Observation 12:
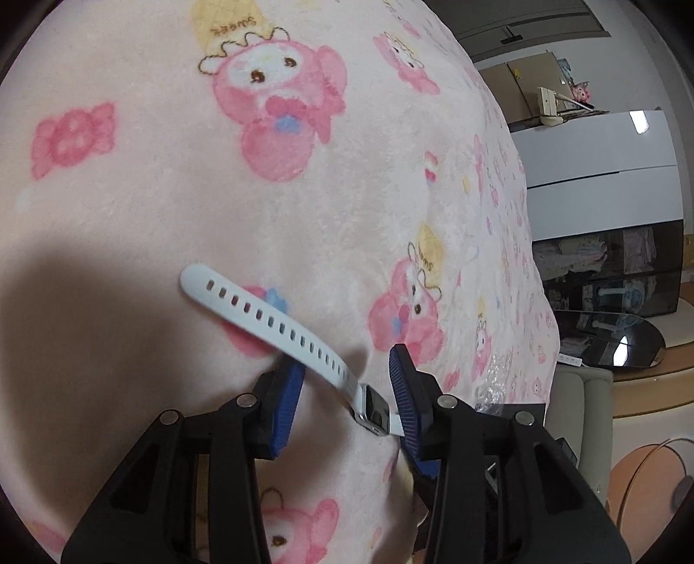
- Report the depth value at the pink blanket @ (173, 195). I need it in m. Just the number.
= 0.065
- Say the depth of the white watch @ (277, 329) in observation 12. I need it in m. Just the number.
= 0.091
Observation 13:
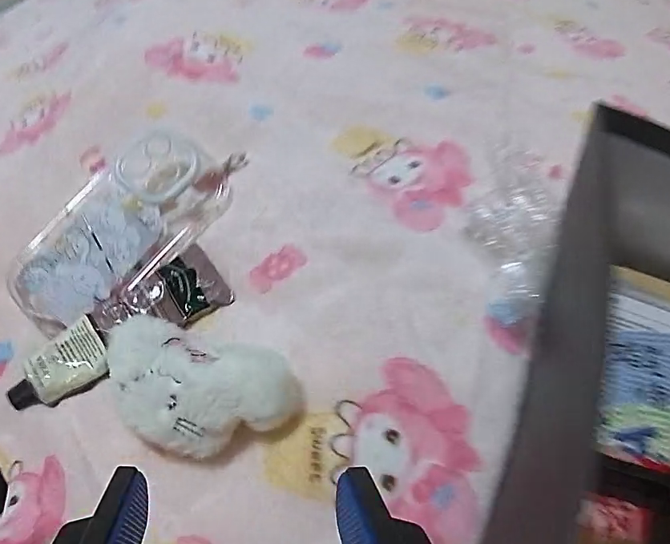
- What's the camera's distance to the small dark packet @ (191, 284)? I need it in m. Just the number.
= 0.277
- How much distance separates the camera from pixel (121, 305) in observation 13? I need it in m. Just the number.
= 0.267
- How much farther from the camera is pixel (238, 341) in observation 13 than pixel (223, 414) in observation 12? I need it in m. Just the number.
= 0.186
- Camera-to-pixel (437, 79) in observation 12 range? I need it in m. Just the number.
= 0.201
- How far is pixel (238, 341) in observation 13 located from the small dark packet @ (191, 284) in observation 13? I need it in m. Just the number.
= 0.050
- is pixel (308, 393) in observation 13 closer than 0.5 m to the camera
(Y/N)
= Y.
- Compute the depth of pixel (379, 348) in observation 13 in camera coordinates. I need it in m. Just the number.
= 0.246
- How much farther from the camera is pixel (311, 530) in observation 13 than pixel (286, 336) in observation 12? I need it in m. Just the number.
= 0.098
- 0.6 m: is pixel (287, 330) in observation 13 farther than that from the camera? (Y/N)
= N.
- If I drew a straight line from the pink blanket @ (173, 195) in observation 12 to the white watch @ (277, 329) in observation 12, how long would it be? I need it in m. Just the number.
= 0.057
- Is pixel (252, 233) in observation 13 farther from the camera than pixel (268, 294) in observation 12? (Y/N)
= Y.
